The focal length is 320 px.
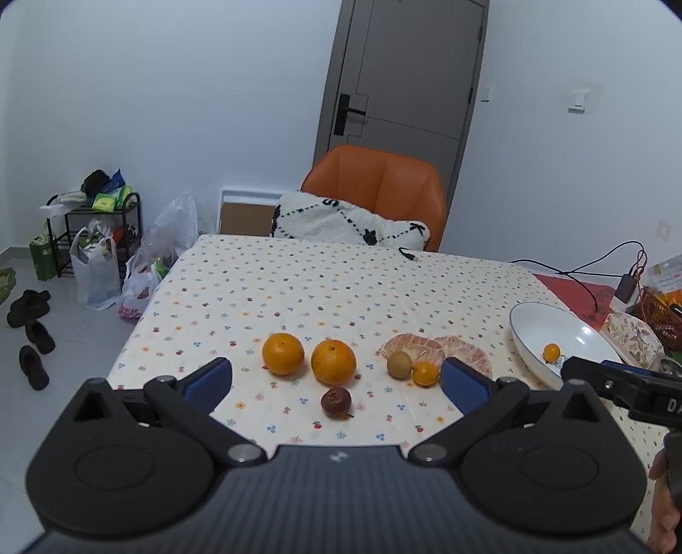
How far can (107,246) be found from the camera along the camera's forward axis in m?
1.247

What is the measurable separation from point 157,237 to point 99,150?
0.736 m

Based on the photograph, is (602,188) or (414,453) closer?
(414,453)

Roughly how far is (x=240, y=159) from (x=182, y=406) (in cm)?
171.0

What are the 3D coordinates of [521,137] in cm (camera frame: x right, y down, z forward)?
(86.7, -69.5, 119.9)

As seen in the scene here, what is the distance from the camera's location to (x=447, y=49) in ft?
4.499

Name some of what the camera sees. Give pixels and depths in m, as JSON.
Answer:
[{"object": "black rack", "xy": [68, 238], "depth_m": 1.469}, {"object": "orange chair", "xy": [380, 188], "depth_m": 1.016}, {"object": "table", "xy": [341, 281], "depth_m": 0.460}, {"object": "white cushion", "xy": [341, 224], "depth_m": 0.909}, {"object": "brown-green fruit", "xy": [400, 365], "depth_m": 0.294}, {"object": "small dark brown fruit", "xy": [336, 403], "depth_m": 0.240}]

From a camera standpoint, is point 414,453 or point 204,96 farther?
point 204,96

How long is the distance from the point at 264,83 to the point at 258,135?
0.291 m

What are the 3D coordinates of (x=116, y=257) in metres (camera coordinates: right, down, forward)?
(-1.126, -0.141, 1.318)

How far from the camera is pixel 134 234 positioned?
1532mm

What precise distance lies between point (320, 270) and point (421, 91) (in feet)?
5.080

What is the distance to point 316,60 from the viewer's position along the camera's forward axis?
4.439ft

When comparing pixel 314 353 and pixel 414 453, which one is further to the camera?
pixel 314 353

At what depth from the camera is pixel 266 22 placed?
1197mm

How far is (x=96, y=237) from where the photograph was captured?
128.0 cm

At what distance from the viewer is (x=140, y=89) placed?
1232 mm

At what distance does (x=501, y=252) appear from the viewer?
138.3 centimetres
